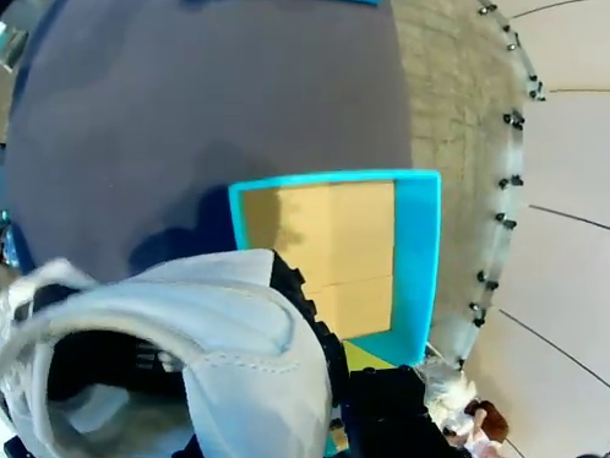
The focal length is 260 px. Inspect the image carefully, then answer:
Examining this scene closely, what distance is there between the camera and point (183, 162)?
403 mm

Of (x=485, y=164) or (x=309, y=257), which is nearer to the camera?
(x=309, y=257)

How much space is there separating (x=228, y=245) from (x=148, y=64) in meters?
0.392

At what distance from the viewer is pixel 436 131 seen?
4.277ft

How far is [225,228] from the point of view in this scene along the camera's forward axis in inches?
17.44

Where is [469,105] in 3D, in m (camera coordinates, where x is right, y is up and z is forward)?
(1.066, 0.845, 1.311)

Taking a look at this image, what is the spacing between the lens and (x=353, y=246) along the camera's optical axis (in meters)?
0.493

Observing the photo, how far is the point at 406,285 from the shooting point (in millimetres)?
474

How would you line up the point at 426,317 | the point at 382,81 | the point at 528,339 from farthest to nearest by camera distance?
1. the point at 528,339
2. the point at 382,81
3. the point at 426,317

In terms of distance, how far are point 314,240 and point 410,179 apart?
20.8 centimetres

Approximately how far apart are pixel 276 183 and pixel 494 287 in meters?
2.047

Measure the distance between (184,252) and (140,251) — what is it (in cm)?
9.4

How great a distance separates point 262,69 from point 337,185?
10.14 inches

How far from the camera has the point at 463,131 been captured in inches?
52.79

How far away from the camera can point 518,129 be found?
140.0 centimetres

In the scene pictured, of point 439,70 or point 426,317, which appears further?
point 439,70

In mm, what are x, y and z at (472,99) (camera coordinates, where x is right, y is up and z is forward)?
(1096, 899, 1306)

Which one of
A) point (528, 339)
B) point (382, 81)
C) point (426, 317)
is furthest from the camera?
point (528, 339)

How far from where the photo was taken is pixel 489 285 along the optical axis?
5.384 ft

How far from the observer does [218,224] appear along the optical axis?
43.9 centimetres

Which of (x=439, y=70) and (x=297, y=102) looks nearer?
(x=297, y=102)

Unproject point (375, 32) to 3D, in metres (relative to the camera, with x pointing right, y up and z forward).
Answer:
(0.138, 0.418, 0.412)

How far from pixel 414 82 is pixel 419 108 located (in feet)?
0.530
